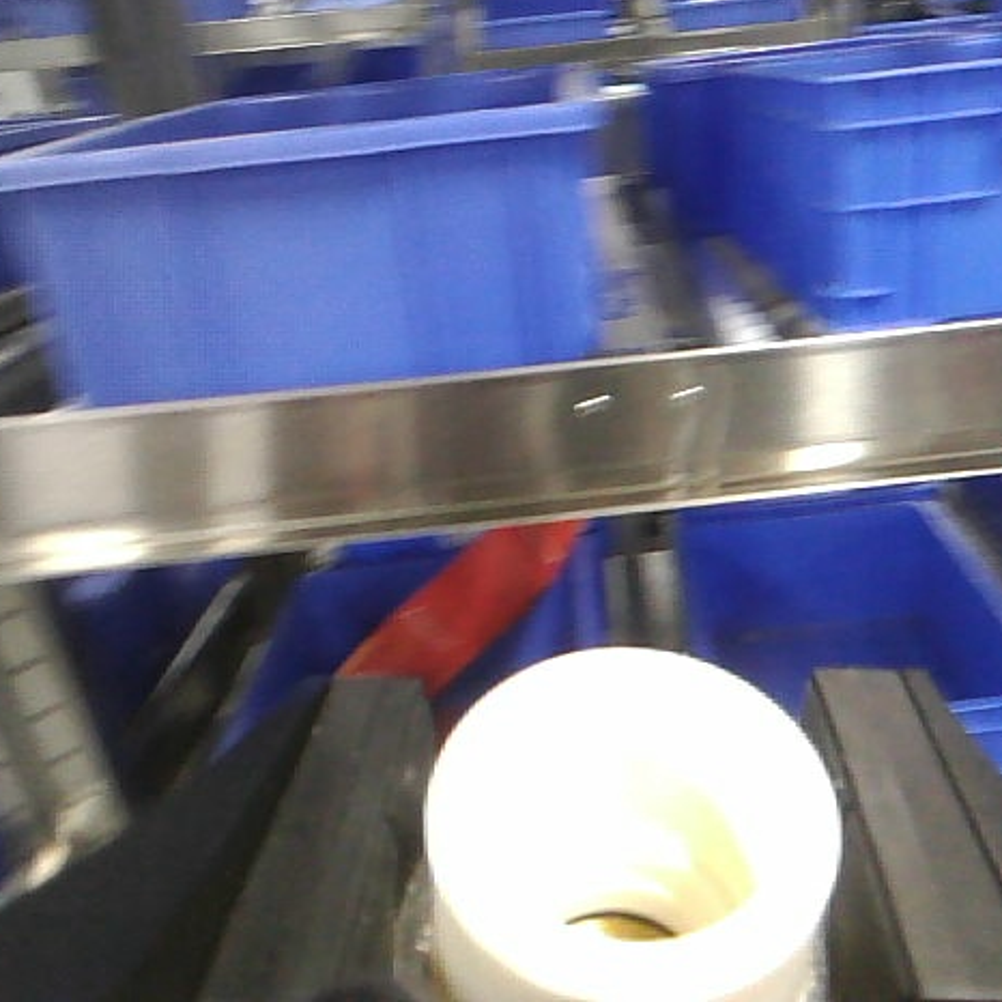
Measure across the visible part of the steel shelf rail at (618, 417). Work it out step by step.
Real size: about 9.4 cm
Endpoints: (612, 360), (629, 509)
Size in the image = sqrt((629 - 612)^2 + (509 - 360)^2) = 150 px
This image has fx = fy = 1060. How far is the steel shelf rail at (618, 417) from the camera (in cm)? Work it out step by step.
Depth = focal length * real size / size in the image = 1060 * 9.4 / 150 = 66.4 cm
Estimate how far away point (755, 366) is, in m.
0.625
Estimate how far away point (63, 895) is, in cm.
7.4
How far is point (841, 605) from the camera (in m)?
1.323
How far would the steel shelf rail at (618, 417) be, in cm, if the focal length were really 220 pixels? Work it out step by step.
Depth = focal length * real size / size in the image = 220 * 9.4 / 150 = 13.8 cm
